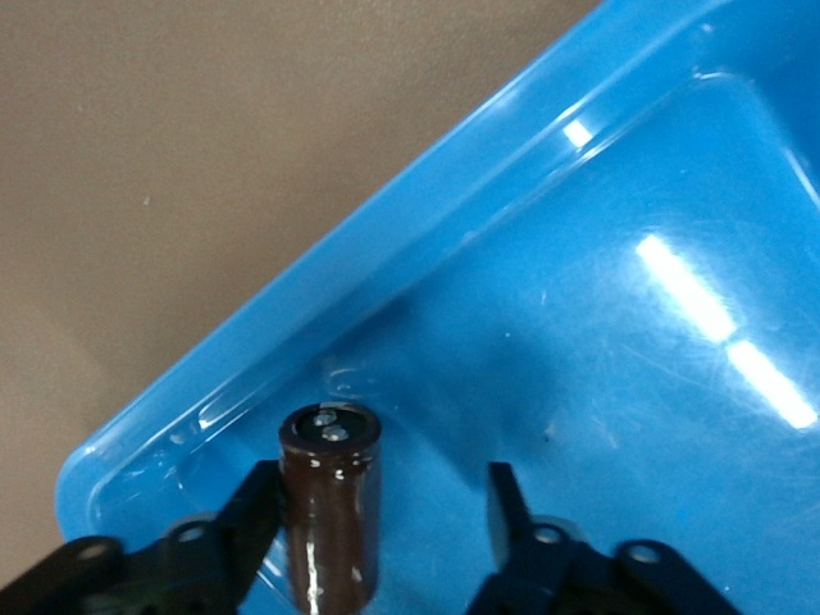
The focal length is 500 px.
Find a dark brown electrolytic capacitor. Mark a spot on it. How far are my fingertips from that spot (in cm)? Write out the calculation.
Where the fingertips would meet: at (383, 500), depth ≈ 16.4 cm
Dark brown electrolytic capacitor: at (331, 467), depth ≈ 12.0 cm
Ahead = object depth - fingertip depth = 12.0 - 16.4 = -4.4 cm
Right of the fingertips ≈ -1.0 cm
Down from the fingertips ≈ -2.5 cm
Distance = √(ahead² + right² + down²) = √((-4.4)² + (-1.0)² + (-2.5)²) = 5.2 cm
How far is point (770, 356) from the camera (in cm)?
13.2
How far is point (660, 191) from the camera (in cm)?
12.4
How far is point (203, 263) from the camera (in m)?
0.156
